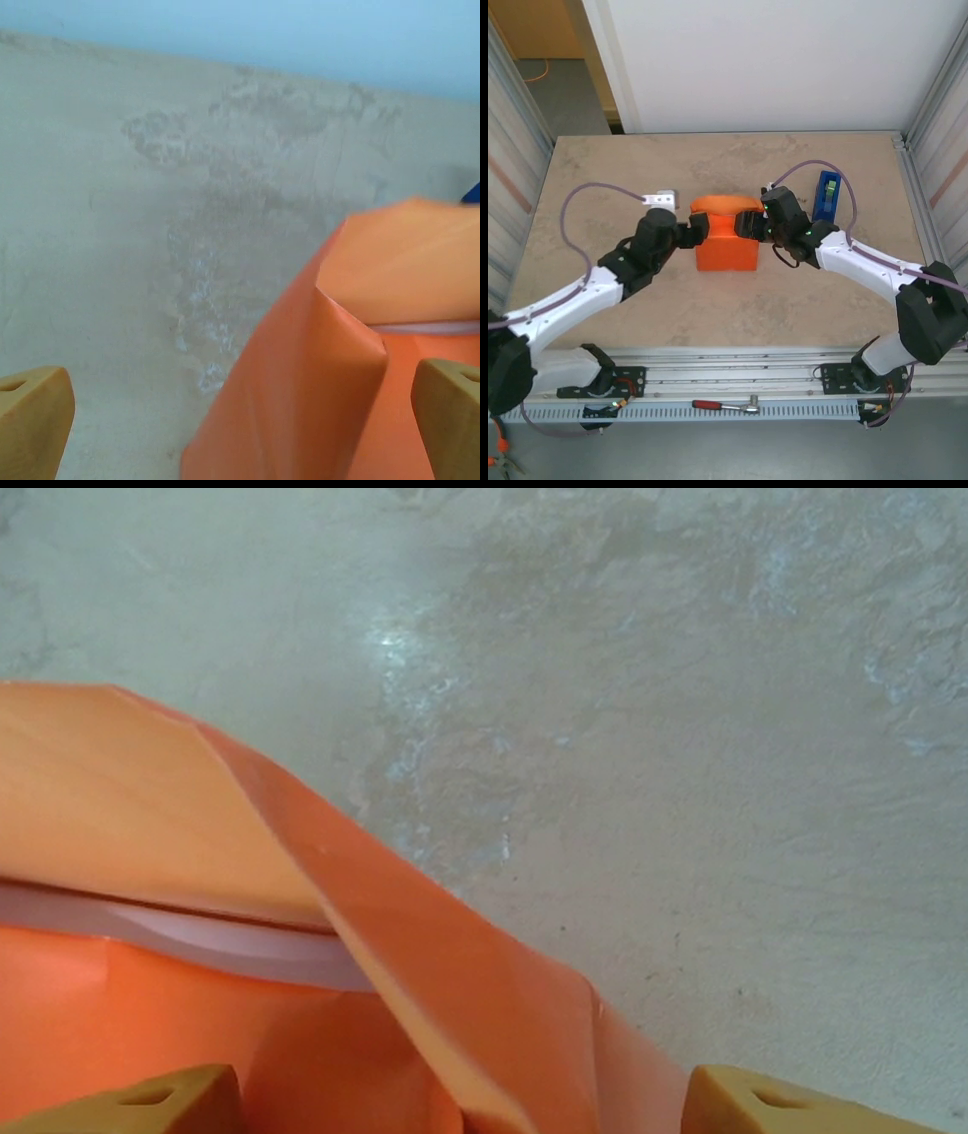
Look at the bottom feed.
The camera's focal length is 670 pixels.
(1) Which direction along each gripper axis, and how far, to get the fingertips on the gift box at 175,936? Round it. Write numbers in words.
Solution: two inches to the left, then zero inches up, then one inch forward
